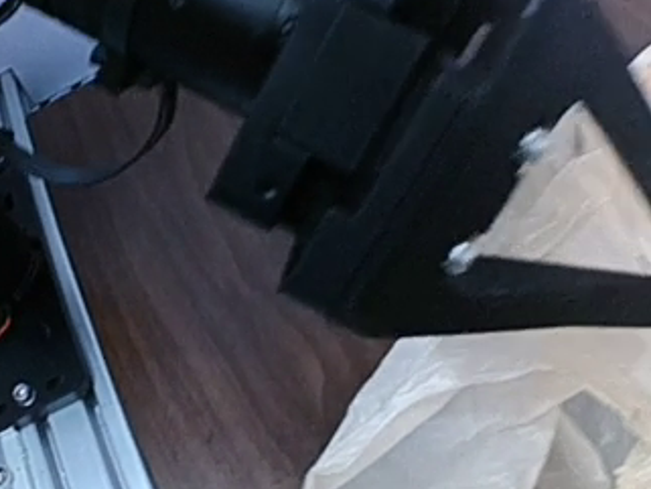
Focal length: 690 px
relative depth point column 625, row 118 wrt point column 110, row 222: -11.7 inches
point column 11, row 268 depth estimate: 13.9 inches
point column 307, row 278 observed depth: 4.5 inches
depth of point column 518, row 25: 3.7 inches
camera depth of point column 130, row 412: 12.9 inches
